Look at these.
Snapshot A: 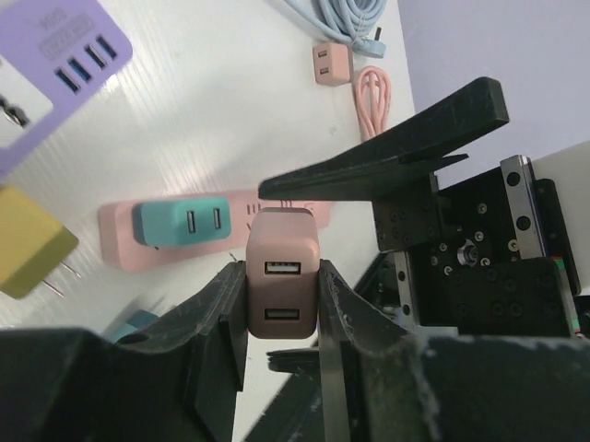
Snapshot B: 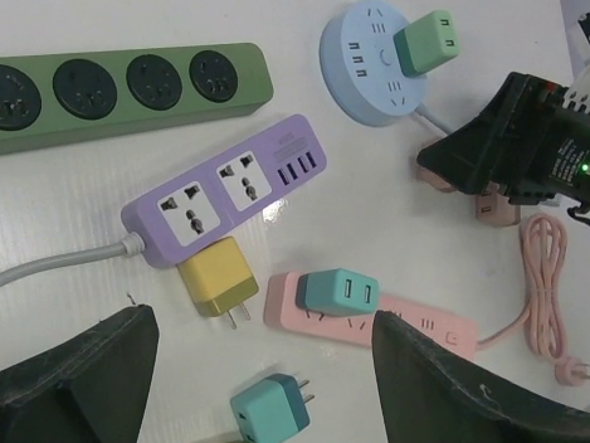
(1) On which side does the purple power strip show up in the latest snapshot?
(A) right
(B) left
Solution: B
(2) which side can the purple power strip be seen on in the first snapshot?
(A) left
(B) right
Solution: A
